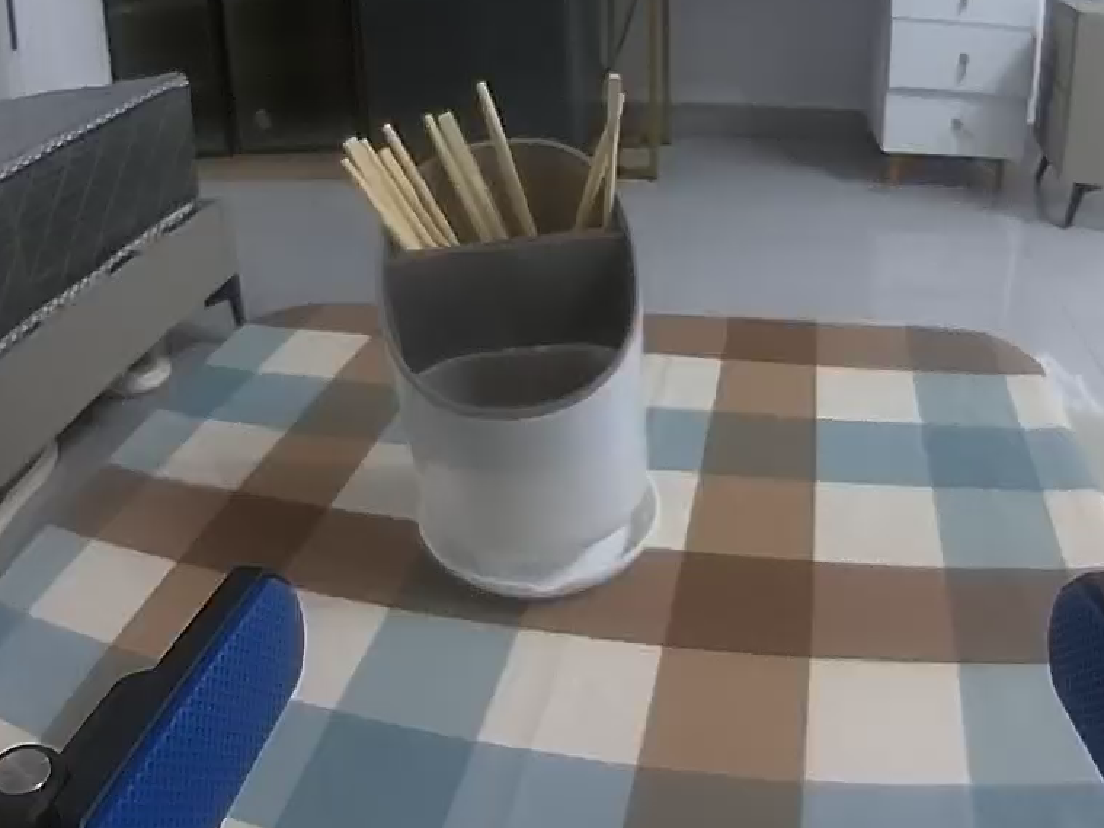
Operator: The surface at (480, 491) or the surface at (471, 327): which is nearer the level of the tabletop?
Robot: surface at (480, 491)
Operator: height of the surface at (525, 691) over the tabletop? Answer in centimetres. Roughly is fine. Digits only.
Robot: 0
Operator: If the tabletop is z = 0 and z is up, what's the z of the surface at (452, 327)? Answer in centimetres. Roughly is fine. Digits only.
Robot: 11
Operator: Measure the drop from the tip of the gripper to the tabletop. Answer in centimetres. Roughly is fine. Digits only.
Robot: 20
